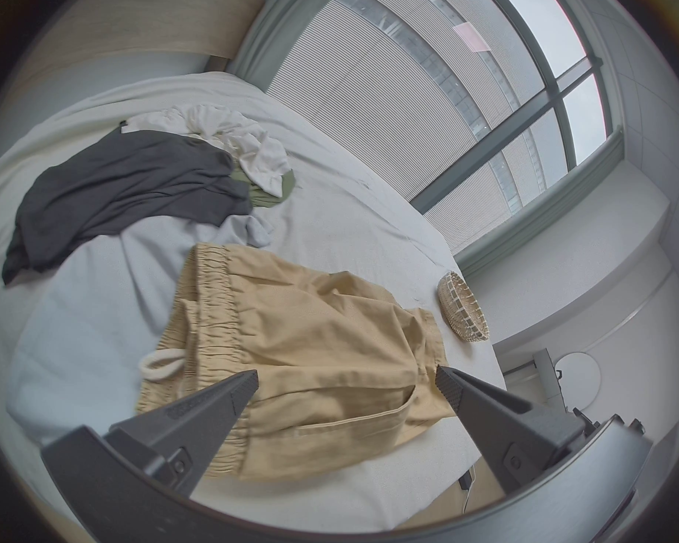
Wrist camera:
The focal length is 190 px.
[INFO] depth of pixel [215, 206]: 211 millimeters
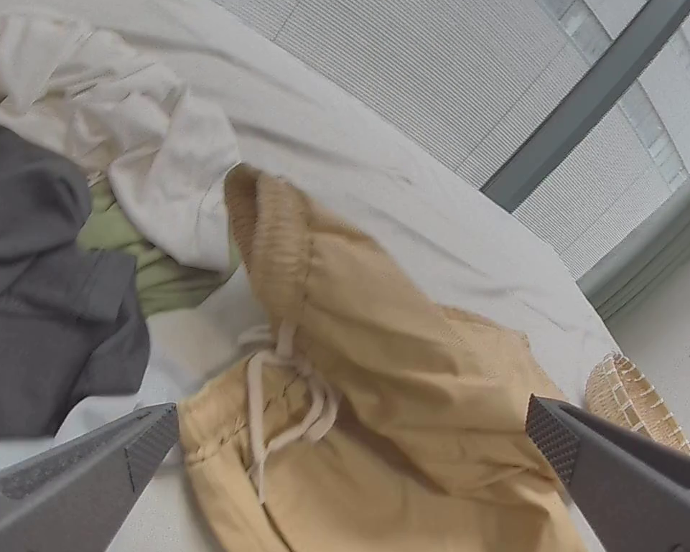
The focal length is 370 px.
[INFO] depth of pixel [672, 146]: 1281 millimeters
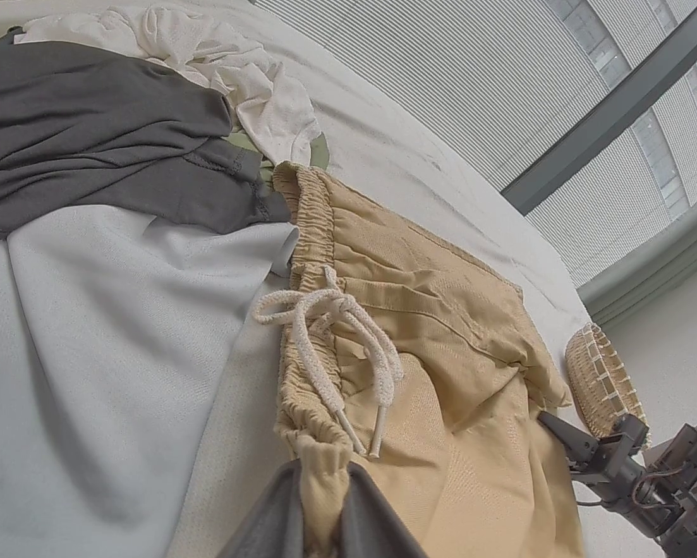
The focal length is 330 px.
[INFO] depth of pixel [17, 190]: 102 millimeters
